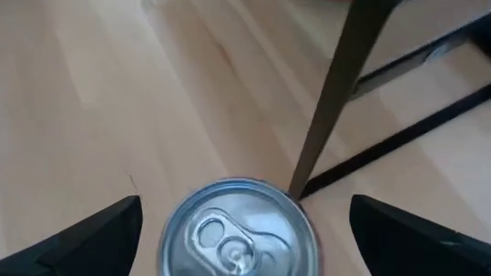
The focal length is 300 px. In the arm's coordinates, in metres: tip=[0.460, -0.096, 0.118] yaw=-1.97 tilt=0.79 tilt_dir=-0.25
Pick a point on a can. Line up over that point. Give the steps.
Can: pixel (240, 270)
Going straight down, the gripper lands at: (248, 215)
Error right in the image: about -0.003 m
Error up in the image: about -0.019 m
Image right, in the arm's axes = (cos(yaw), sin(yaw)) = (cos(-1.97), sin(-1.97)) = (-0.389, -0.921)
Image up, in the arm's axes = (-sin(yaw), cos(yaw)) = (0.921, -0.389)
Move = error right * image right + error up * image up = -0.003 * (-0.389, -0.921) + (-0.019) * (0.921, -0.389) = (-0.016, 0.010) m
New position = tip + move = (0.460, -0.096) + (-0.016, 0.010) = (0.444, -0.086) m
Distance to move = sqrt((-0.016)^2 + 0.010^2) = 0.019 m
Already lined up (within 0.02 m)? 0.019 < 0.02, so yes
